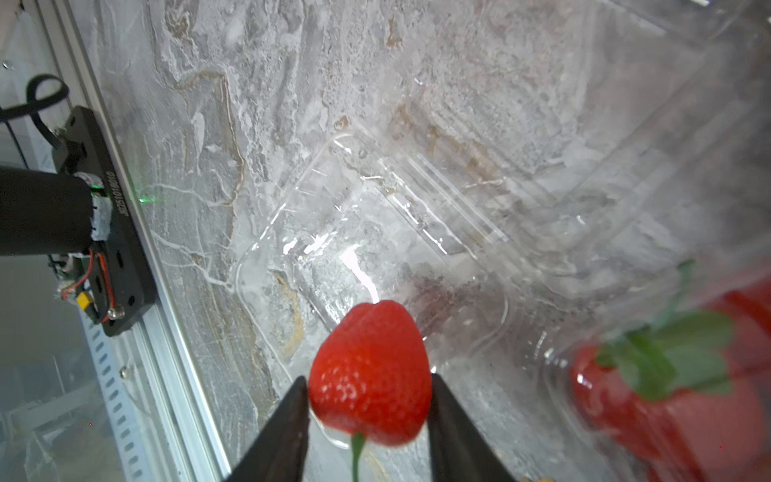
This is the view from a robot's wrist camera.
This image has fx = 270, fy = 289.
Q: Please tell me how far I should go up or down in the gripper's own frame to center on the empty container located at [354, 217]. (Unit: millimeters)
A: 32 millimeters up.
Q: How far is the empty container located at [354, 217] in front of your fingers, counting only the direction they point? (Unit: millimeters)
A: About 72 millimeters.
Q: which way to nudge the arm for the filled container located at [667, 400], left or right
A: Right.
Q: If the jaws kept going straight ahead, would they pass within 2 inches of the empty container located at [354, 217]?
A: Yes.
